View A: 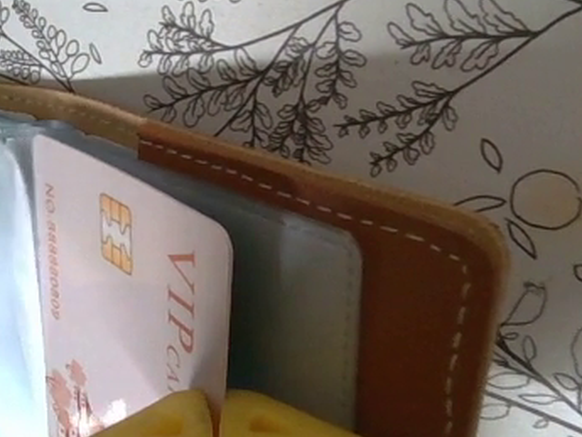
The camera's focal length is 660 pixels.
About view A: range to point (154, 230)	9.8 cm
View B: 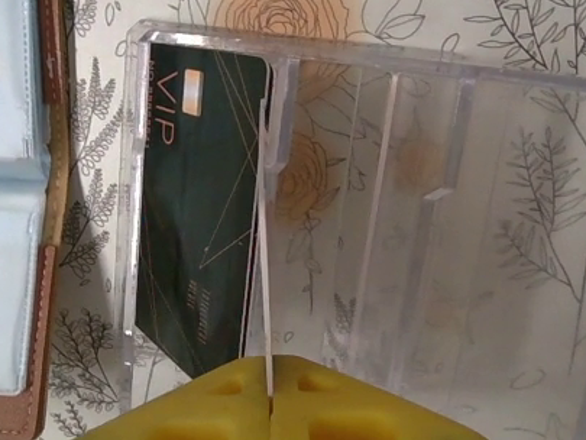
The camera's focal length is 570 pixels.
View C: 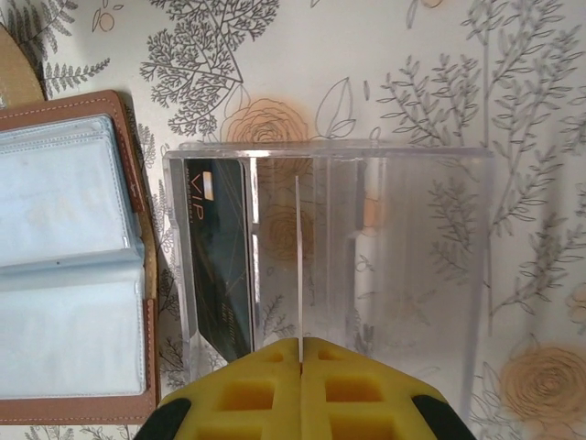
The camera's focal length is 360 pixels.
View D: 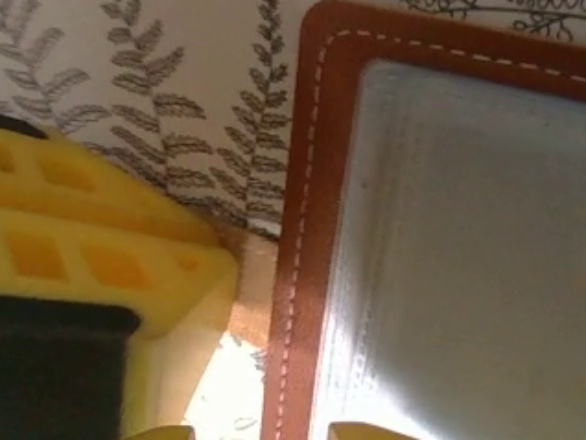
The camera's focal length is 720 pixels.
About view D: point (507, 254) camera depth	9.2 cm
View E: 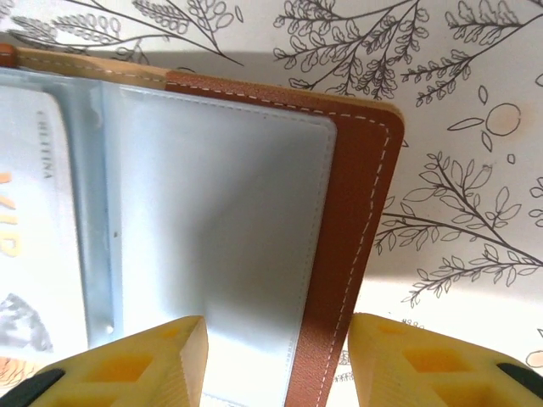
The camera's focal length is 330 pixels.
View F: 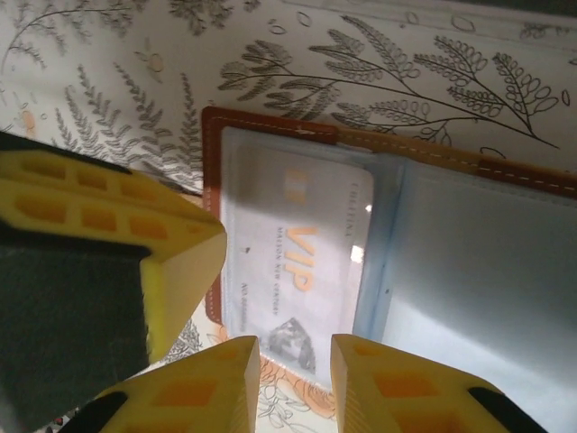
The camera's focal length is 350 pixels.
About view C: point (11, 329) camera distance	18.5 cm
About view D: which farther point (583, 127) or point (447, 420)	Point (447, 420)
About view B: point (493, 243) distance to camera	17.2 cm
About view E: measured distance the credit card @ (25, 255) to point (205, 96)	7.5 cm
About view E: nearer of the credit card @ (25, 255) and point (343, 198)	Point (343, 198)
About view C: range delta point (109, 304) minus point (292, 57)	2.3 cm
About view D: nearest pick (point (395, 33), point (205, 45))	Point (395, 33)
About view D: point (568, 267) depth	8.8 cm
